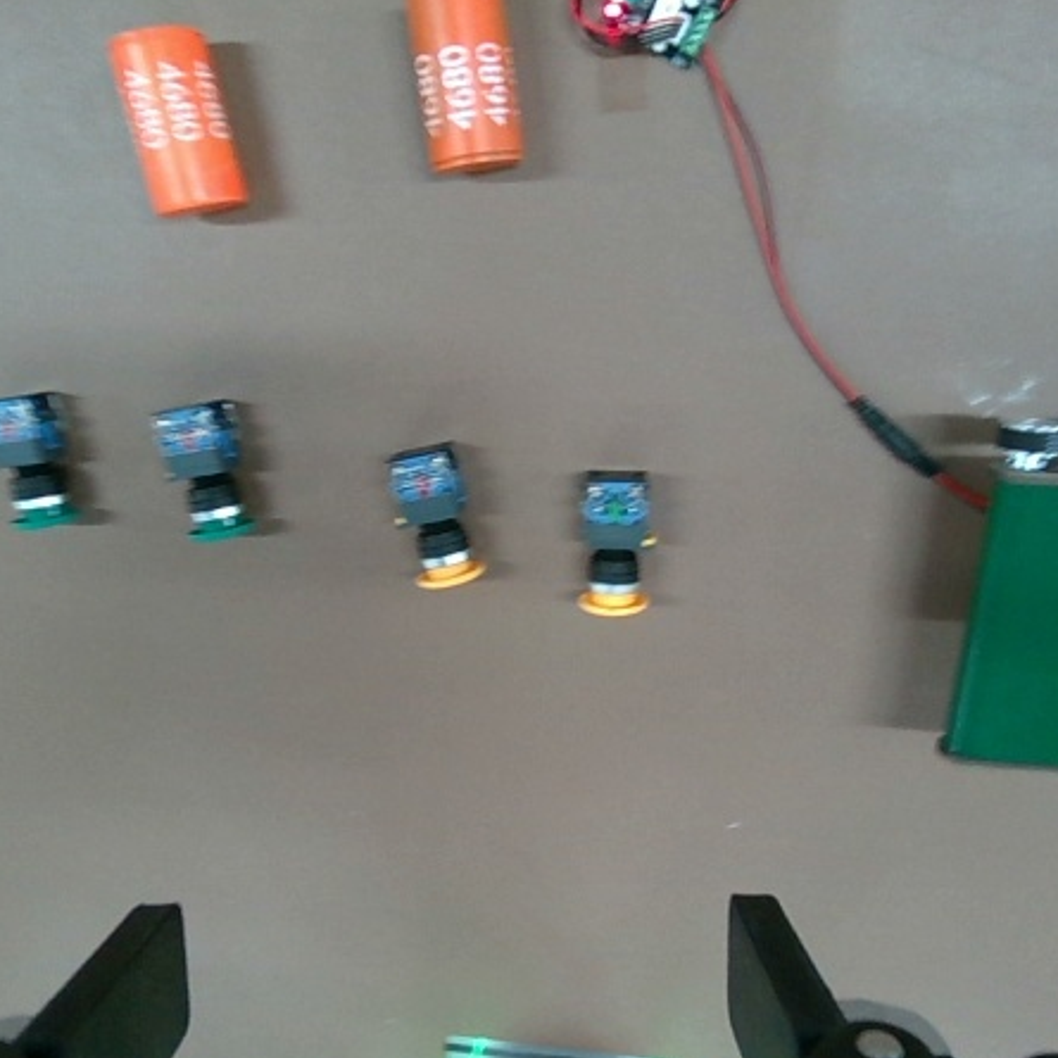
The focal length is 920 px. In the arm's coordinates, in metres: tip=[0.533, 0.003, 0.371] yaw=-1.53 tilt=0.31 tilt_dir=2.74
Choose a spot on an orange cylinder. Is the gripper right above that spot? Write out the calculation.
Orange cylinder: at (162, 63)
Going straight down, the gripper lands at: (592, 438)
Error right in the picture ~ -0.204 m
Error up in the picture ~ 0.190 m
Picture right, in the arm's axes = (cos(yaw), sin(yaw)) = (cos(-1.53), sin(-1.53)) = (0.041, -0.999)
Picture up, in the arm's axes = (-sin(yaw), cos(yaw)) = (0.999, 0.041)
Move = error right * picture right + error up * picture up = -0.204 * (0.041, -0.999) + 0.190 * (0.999, 0.041) = (0.181, 0.212) m
New position = tip + move = (0.533, 0.003) + (0.181, 0.212) = (0.714, 0.215) m
Length of the move = sqrt(0.181**2 + 0.212**2) = 0.279 m
Lined up (within 0.02 m)? 0.279 >= 0.02, so no
